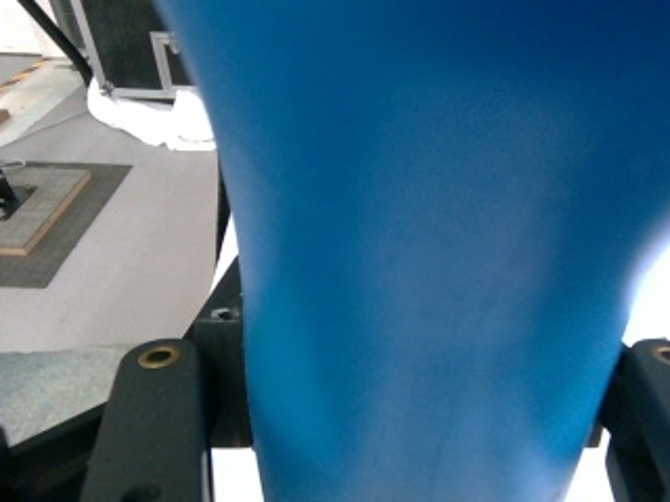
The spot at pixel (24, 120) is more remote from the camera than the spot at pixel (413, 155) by 196 cm.
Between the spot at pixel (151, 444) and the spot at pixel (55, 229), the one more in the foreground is the spot at pixel (151, 444).
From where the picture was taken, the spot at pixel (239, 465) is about 20 cm away.
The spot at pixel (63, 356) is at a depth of 35 cm.
